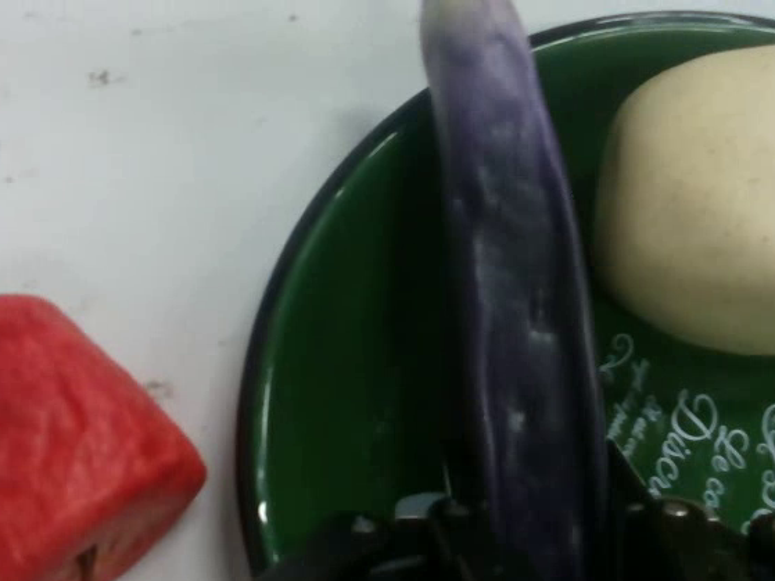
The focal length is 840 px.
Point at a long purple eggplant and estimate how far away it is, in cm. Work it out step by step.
Pixel: (520, 347)
Endpoints: (461, 311), (588, 298)
Size in the image = √((588 − 461)² + (311 − 298)²) = 128 px
Physical size ≈ 2.5 cm
Depth = focal length × physical size / size in the image = 840 × 2.5 / 128 = 16.4 cm
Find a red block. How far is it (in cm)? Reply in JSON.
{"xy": [49, 458], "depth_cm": 17.2}
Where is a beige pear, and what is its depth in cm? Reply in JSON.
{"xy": [728, 210], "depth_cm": 18.3}
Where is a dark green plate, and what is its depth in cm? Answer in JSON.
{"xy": [327, 402], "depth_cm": 21.2}
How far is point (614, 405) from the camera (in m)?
0.22
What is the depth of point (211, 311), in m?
0.24
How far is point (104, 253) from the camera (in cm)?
24.1
